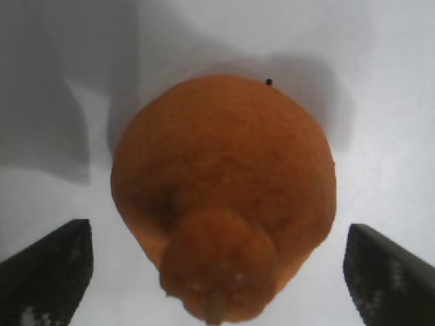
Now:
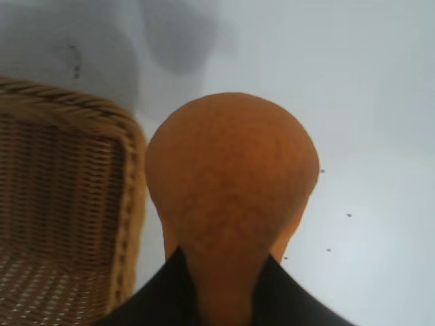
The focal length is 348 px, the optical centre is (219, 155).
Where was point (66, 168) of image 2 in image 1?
out of view
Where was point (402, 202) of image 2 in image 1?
[413, 118]
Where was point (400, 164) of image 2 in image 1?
[404, 38]
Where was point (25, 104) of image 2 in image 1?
out of view
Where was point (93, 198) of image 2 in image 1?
out of view
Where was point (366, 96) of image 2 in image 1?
out of view
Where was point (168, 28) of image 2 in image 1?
out of view
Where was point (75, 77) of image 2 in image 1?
out of view
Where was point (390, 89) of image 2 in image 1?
out of view
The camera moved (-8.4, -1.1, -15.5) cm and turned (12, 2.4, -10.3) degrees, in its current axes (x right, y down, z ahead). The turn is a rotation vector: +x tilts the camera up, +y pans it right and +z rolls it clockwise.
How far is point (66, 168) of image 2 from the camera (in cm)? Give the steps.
Same point in image 1: out of view, so can't triangulate
Depth ≈ 28.6 cm
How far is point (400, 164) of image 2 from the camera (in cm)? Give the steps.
Same point in image 1: (404, 38)
Lens distortion: small
Corrected for the turn = (404, 38) rotated by (-12, -2.4, 10.3) degrees = (390, 147)
Parallax in y = 147 − 164 = -17 px
Pixels from centre = 147 − 155 = -8 px
Depth = (focal length × move down − pixels from centre × move ahead) ÷ parallax = (348 × (-1.1) − (-8) × (-15.5)) ÷ (-17) = (-382.8 − 124) ÷ (-17) = -506.8 ÷ (-17) = 29.8 cm
